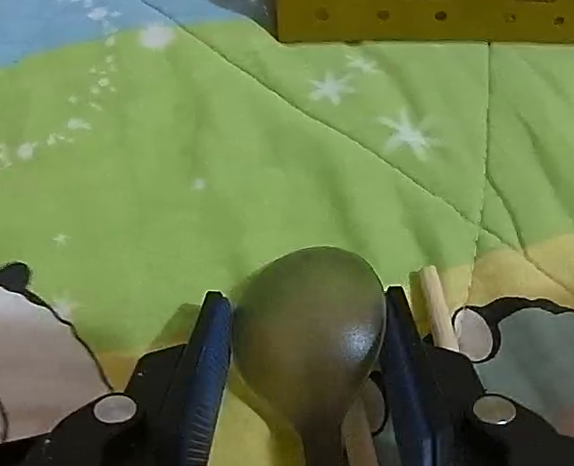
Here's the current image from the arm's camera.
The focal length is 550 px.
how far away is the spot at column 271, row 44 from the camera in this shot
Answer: ~190 mm
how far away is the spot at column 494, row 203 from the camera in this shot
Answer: ~152 mm
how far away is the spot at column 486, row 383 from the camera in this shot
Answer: ~125 mm
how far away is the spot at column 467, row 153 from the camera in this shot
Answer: ~162 mm
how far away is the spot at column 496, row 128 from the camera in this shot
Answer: ~167 mm
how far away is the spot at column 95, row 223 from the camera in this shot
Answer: ~149 mm
